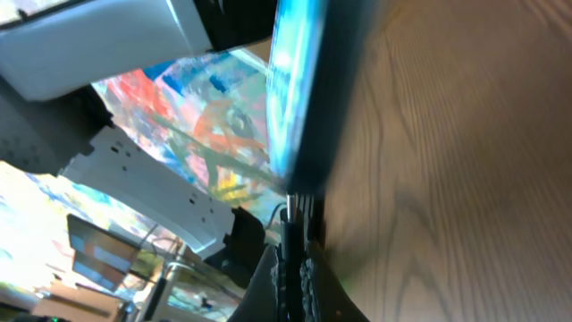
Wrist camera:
What's the spatial distance between the point at (x=101, y=148) and the point at (x=46, y=33)?
A) 12.0 cm
B) 25.8 cm
Answer: A
Give me the range from the camera to the point at (x=478, y=121).
A) 32.9 cm
B) 8.1 cm
C) 16.3 cm
Answer: A
Which is nearer to us in this shot, the point at (x=421, y=275) or the point at (x=120, y=42)?
A) the point at (x=120, y=42)
B) the point at (x=421, y=275)
Answer: A
How far is the point at (x=101, y=148) from where the picture was taken?
A) 19.7 cm
B) 29.8 cm
Answer: B
Of the point at (x=46, y=33) and the point at (x=20, y=167), which sits deeper in the scene?
A) the point at (x=20, y=167)
B) the point at (x=46, y=33)
Answer: A
Depth of the point at (x=249, y=179) from the viewer?
A) 122.8 cm
B) 185.5 cm
Answer: A
